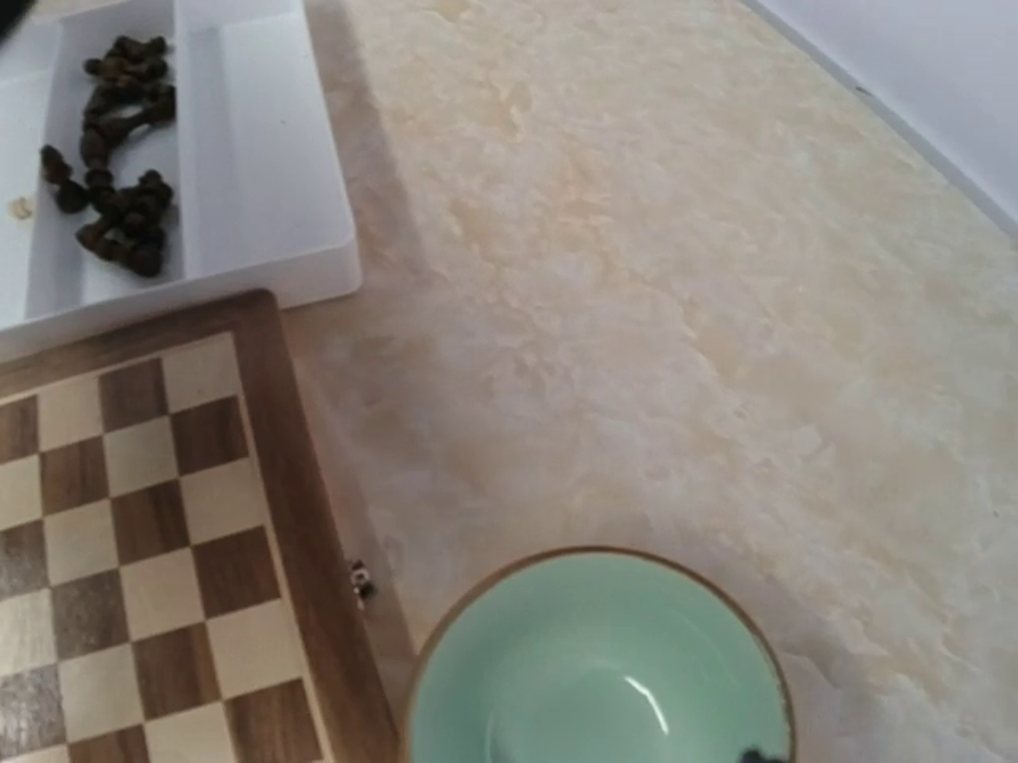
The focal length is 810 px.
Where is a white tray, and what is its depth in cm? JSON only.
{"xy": [260, 215], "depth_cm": 41.8}
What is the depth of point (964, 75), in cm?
44.0
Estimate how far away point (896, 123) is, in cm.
49.0
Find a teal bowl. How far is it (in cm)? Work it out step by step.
Pixel: (584, 655)
Endpoints: (422, 654), (773, 654)
Span in the image = 773 - 422 = 351 px
Physical span ≈ 11.0 cm
Depth = focal length · physical span / span in the image = 810 · 11.0 / 351 = 25.4 cm
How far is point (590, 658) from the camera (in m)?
0.27
